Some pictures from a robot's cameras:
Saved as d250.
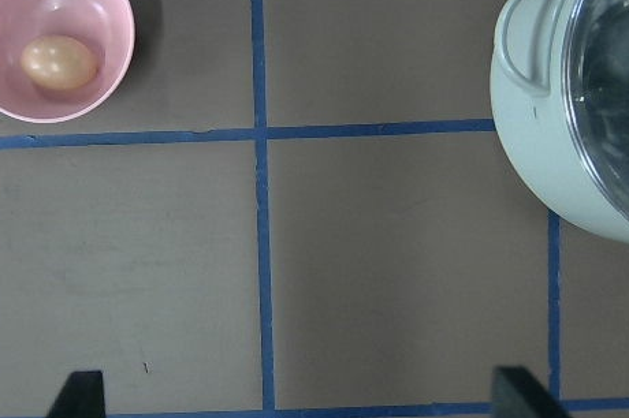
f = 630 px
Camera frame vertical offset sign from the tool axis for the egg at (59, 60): Up.
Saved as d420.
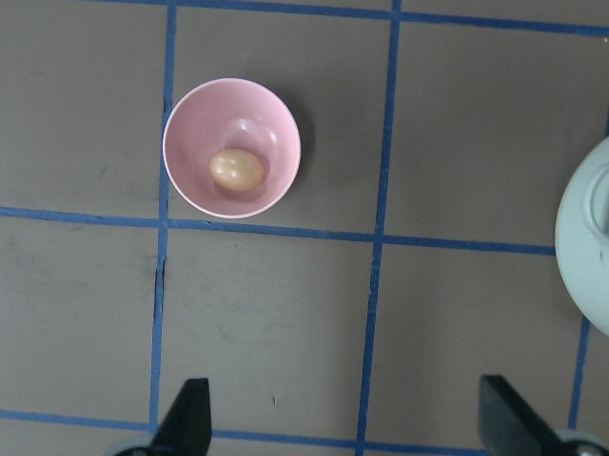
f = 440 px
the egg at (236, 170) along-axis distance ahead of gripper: 299mm.
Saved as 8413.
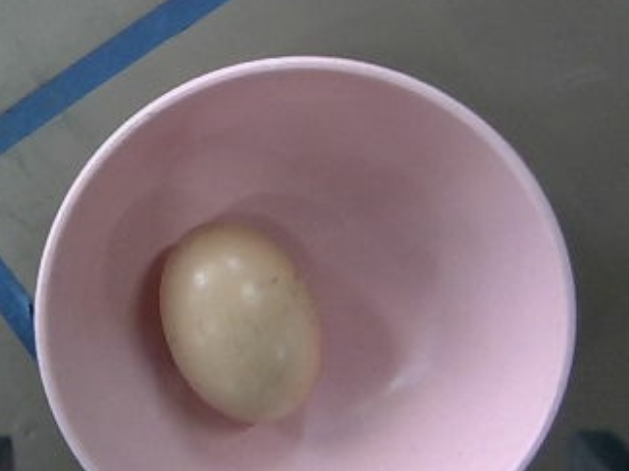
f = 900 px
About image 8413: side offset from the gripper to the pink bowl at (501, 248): Right by 63mm.
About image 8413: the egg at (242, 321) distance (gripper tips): 86mm.
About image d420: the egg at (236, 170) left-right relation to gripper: Left.
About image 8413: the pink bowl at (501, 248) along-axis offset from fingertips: 79mm.
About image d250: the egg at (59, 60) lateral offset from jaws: Left by 154mm.
